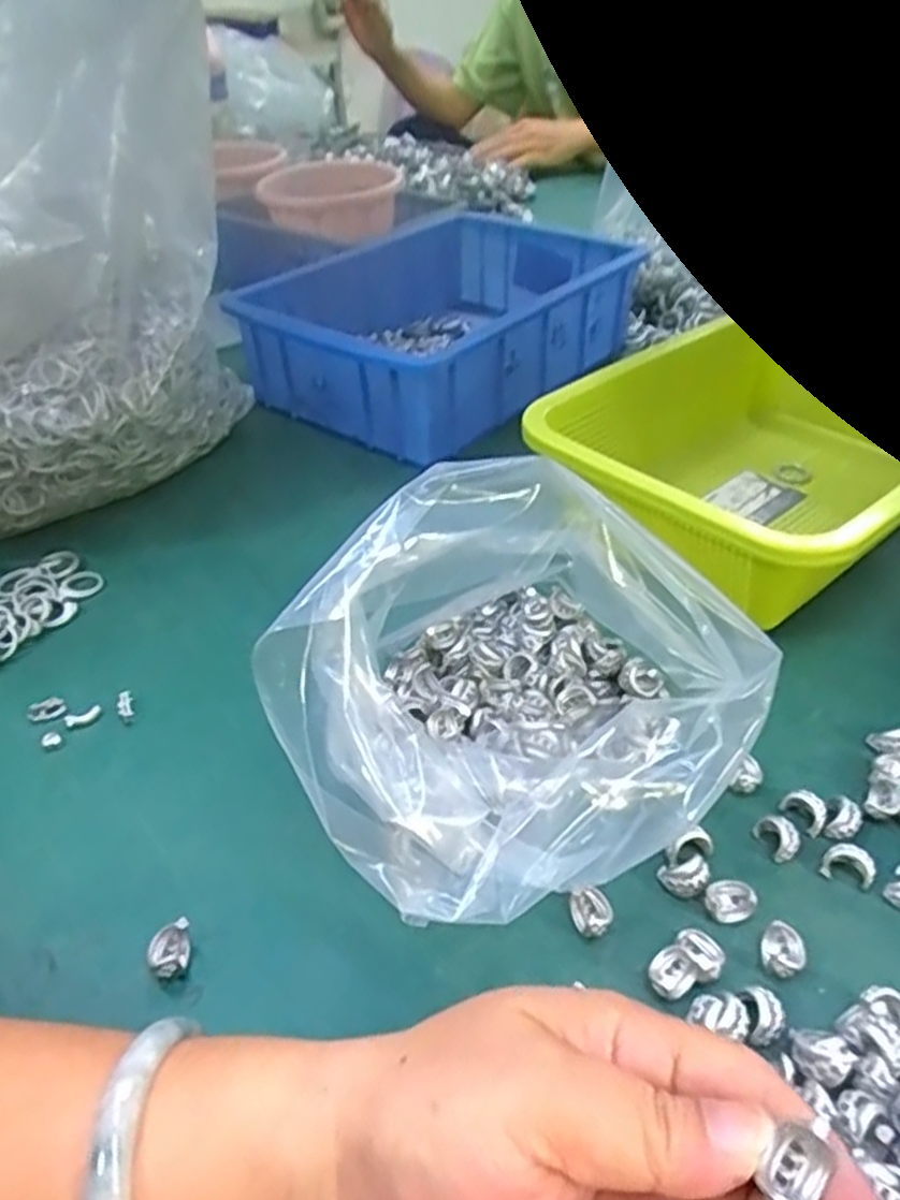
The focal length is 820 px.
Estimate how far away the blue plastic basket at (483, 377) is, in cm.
65.9
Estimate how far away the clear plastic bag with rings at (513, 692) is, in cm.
31.4
